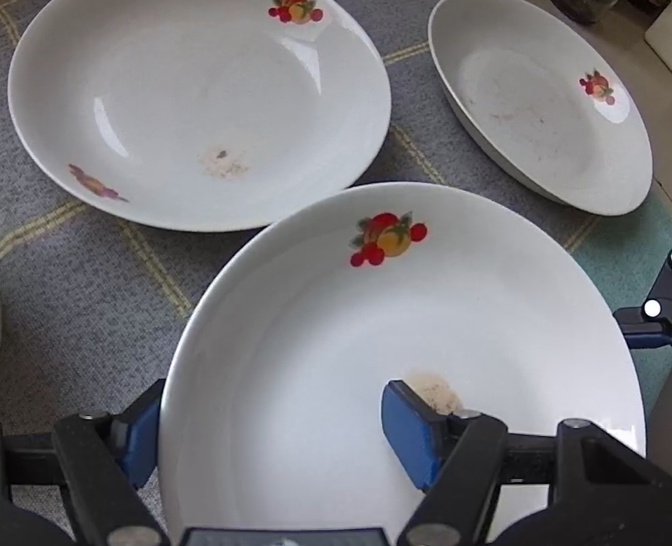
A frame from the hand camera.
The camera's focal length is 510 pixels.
(1) Which one is closer to the lens, the plate @ (426, 329) or the spot at (487, 21), in this image?
Solution: plate @ (426, 329)
(2) What's the spatial distance between the spot at (487, 21) and the plate @ (426, 329) in centimetres? Round it. Just the number.
Solution: 25
(3) Is the spot at (77, 278) less than 13 centimetres out from the lens?
Solution: No.
(4) quick check: the spot at (290, 375) or the spot at (541, 252) closer to cam?
Solution: spot at (290, 375)
